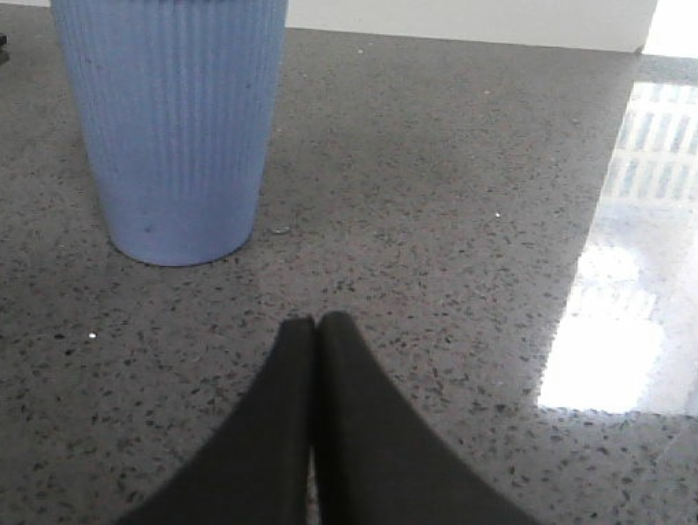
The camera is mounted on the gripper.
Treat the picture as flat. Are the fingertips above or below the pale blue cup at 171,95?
below
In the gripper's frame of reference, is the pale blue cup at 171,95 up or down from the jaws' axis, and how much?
0.9 in up
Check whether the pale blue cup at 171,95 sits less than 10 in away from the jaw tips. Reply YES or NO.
YES
